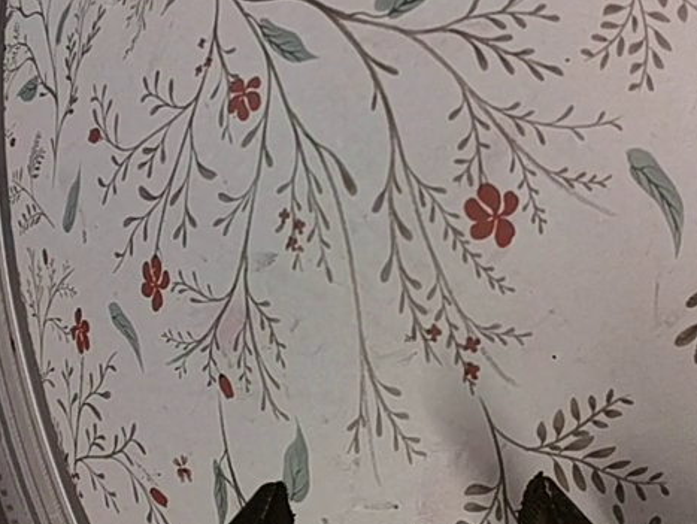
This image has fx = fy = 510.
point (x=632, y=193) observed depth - 4 inches
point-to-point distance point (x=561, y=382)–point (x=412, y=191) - 2 inches
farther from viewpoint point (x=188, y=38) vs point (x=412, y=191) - point (x=188, y=38)
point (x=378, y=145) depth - 5 inches
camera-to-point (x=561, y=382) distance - 4 inches
